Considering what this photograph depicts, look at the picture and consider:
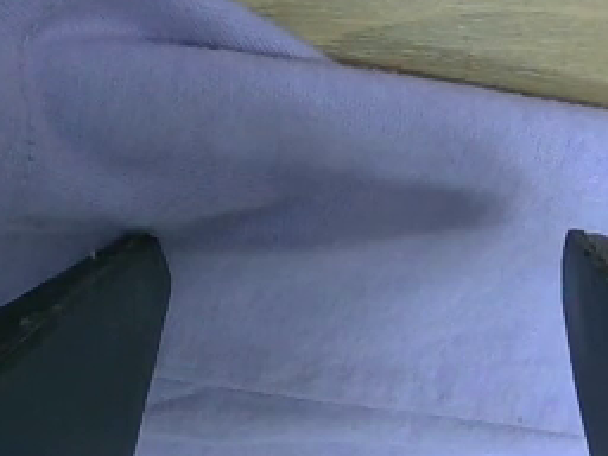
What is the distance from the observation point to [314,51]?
0.152 metres

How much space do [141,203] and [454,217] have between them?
0.055 meters

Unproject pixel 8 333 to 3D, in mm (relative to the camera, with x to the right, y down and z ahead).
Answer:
(-31, 11, 104)

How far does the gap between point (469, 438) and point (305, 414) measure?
36mm

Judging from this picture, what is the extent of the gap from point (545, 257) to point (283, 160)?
0.057 metres

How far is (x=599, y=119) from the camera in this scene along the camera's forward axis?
0.171 meters

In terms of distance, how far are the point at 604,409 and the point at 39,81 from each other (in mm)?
93

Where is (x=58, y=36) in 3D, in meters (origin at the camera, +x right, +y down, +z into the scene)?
(-0.036, -0.028, 0.138)

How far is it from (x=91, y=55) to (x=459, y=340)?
8.7 centimetres

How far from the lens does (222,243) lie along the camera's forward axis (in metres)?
0.159

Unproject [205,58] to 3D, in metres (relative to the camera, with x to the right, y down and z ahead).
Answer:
(-0.015, -0.026, 0.144)

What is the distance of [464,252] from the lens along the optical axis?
0.170 metres

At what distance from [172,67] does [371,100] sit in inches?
1.32

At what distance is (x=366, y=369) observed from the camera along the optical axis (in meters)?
0.177

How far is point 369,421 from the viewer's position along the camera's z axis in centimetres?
18.2

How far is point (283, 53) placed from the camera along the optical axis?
0.492 feet

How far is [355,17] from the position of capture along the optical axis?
0.153m

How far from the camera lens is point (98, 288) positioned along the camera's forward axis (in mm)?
124
